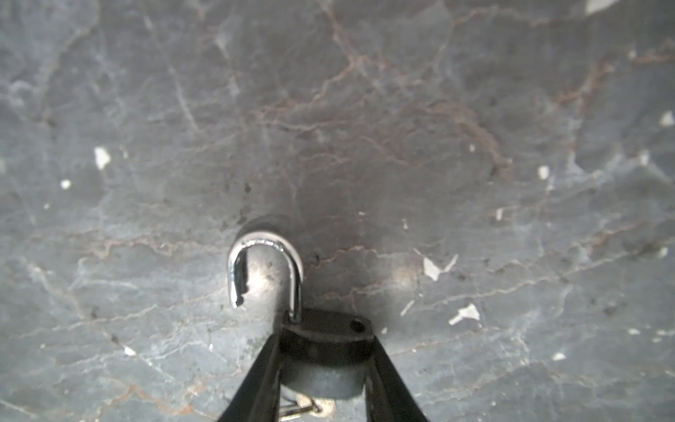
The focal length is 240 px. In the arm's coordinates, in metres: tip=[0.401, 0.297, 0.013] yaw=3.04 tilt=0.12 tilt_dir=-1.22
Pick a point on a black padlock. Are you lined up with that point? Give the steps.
Black padlock: pixel (324, 382)
Where the gripper would land: (320, 346)
Gap right in the image ≈ 0.002 m
Gap up in the image ≈ -0.001 m
Image right, in the arm's axes = (cos(yaw), sin(yaw)) = (cos(3.04), sin(3.04)) = (-0.995, 0.101)
Image up, in the arm's axes = (-sin(yaw), cos(yaw)) = (-0.101, -0.995)
Move = gap right × image right + gap up × image up = 0.002 × (-0.995, 0.101) + (-0.001) × (-0.101, -0.995) = (-0.002, 0.001) m
New position = tip + move = (0.401, 0.297) + (-0.002, 0.001) = (0.399, 0.298) m
Distance to move = √((-0.002)² + 0.001²) = 0.002 m
Lined up (within 0.02 m)? 0.002 < 0.02, so yes
